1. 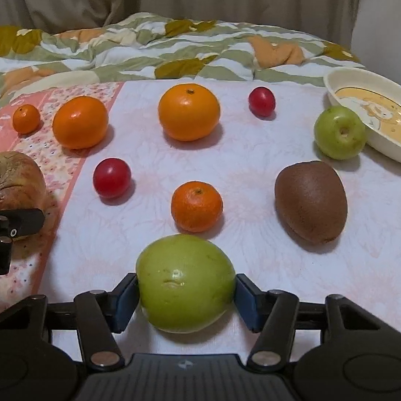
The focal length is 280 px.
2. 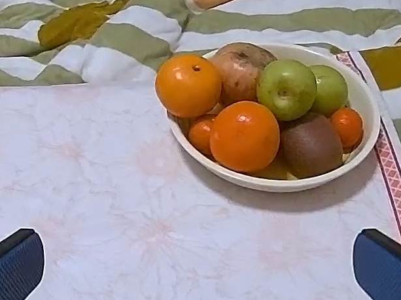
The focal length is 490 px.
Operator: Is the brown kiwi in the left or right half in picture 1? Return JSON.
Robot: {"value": "right"}
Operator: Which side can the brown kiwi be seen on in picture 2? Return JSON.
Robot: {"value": "right"}
